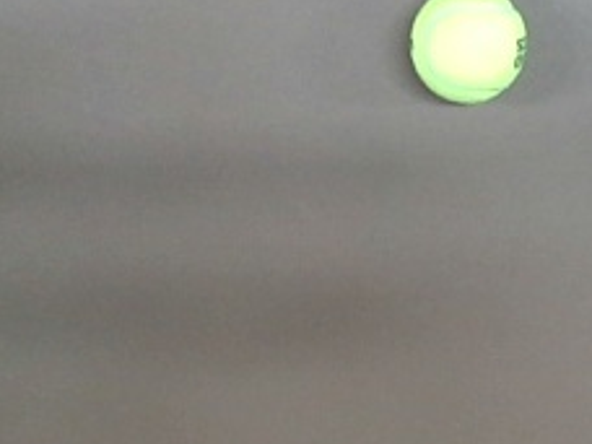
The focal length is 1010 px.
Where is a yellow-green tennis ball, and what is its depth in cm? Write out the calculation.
Pixel: (468, 29)
Opposite edges: (411, 42), (525, 42)
Span in pixels = 525 - 411 = 114 px
True span ~ 6.5 cm
Depth = focal length * true span / span in pixels = 1010 * 6.5 / 114 = 57.6 cm
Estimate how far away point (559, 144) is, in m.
0.63
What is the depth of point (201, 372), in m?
0.66
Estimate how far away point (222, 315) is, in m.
0.65
